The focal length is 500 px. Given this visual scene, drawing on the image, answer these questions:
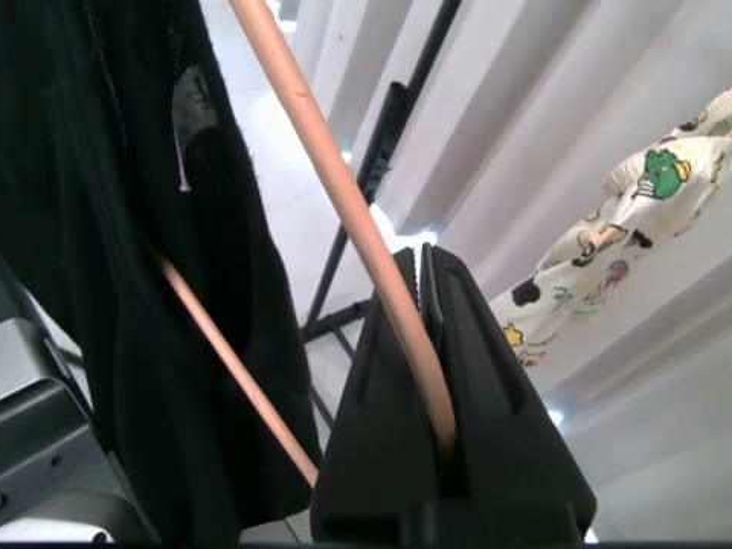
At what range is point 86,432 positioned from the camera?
0.326 meters

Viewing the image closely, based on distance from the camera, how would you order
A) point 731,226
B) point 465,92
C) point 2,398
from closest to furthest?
point 2,398 < point 731,226 < point 465,92

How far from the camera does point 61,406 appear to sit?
32.1 centimetres

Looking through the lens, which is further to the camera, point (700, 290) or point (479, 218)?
point (479, 218)

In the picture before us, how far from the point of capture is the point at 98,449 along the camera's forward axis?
0.323m

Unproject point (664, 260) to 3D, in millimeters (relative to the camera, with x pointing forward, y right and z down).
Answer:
(898, 555, -27)

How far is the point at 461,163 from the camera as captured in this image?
1303 mm

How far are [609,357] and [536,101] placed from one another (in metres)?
0.592

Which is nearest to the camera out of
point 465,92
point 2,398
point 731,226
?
point 2,398

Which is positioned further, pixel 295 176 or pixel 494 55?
pixel 295 176

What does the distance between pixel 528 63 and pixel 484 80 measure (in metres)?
0.098

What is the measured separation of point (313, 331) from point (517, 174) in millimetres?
633

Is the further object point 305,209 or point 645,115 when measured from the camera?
point 305,209

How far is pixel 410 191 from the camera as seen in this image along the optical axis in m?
1.401

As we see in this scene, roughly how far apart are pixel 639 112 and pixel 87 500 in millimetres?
983

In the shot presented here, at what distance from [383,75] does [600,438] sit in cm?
108.1

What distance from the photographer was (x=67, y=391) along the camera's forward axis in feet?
1.061

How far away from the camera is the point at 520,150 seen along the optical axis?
45.03 inches

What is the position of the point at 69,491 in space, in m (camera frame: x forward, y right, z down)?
(0.307, -0.185, 0.136)

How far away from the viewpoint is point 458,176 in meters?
1.343

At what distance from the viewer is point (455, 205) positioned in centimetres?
143.7

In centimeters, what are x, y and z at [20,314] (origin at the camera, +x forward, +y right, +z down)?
(34.0, -23.7, 2.8)

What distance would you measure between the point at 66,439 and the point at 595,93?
1.005m
